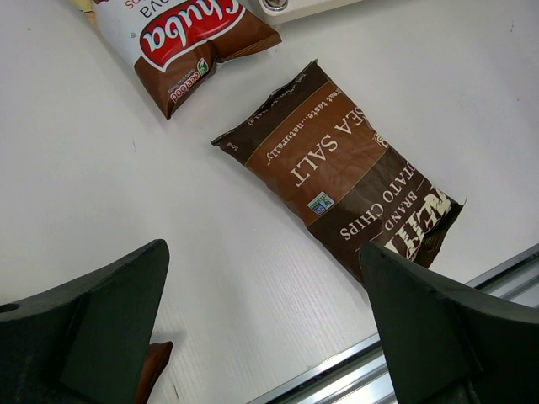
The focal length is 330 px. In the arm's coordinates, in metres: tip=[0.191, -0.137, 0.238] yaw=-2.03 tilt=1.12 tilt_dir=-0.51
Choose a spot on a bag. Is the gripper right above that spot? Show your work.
Bag: at (309, 143)
Where the gripper would land: (244, 273)
Gap right in the picture ≈ 0.061 m
Gap up in the picture ≈ 0.132 m
Picture right, in the arm's axes = (cos(yaw), sin(yaw)) = (cos(-2.03), sin(-2.03)) = (-0.443, -0.896)
Picture up, in the arm's axes = (-sin(yaw), cos(yaw)) = (0.896, -0.443)
Move = gap right · picture right + gap up · picture up = 0.061 · (-0.443, -0.896) + 0.132 · (0.896, -0.443) = (0.091, -0.113) m
Target = tip + move = (0.191, -0.137) + (0.091, -0.113) = (0.282, -0.250) m
Length of the move = √(0.091² + (-0.113)²) = 0.145 m
Lined up (within 0.02 m)? 0.145 ≥ 0.02, so no
